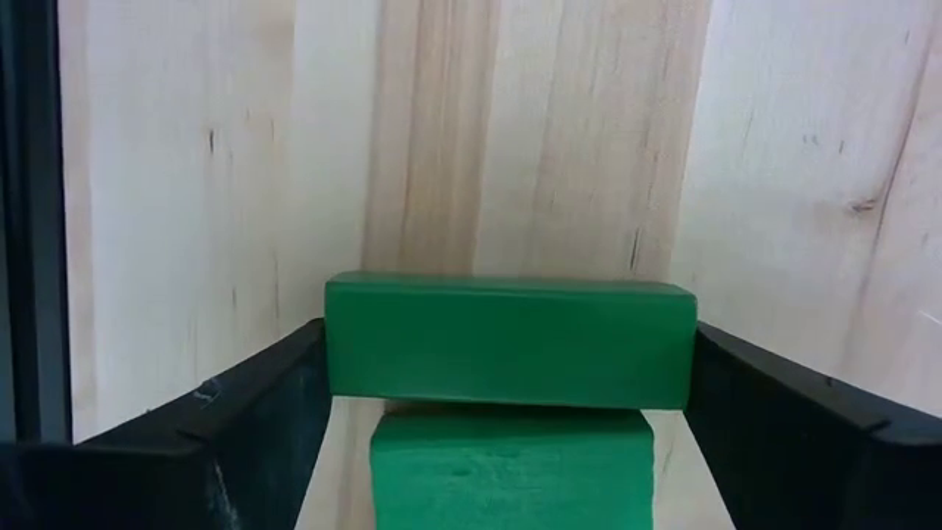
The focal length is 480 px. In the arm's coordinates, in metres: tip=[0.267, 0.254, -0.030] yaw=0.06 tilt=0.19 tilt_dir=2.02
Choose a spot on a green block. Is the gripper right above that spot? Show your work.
Green block: at (510, 342)
Spot straight below the gripper: (514, 343)
Error right in the picture ≈ -0.001 m
Error up in the picture ≈ 0.009 m
Picture right, in the arm's axes = (cos(yaw), sin(yaw)) = (cos(0.06), sin(0.06)) = (0.998, 0.060)
Picture up, in the arm's axes = (-sin(yaw), cos(yaw)) = (-0.060, 0.998)
Move = error right × picture right + error up × picture up = -0.001 × (0.998, 0.060) + 0.009 × (-0.060, 0.998) = (-0.002, 0.009) m
Goal = tip + move = (0.267, 0.254) + (-0.002, 0.009) = (0.265, 0.263) m
Length of the move = √((-0.002)² + 0.009²) = 0.009 m
Lined up (within 0.02 m)? 0.009 < 0.02, so yes
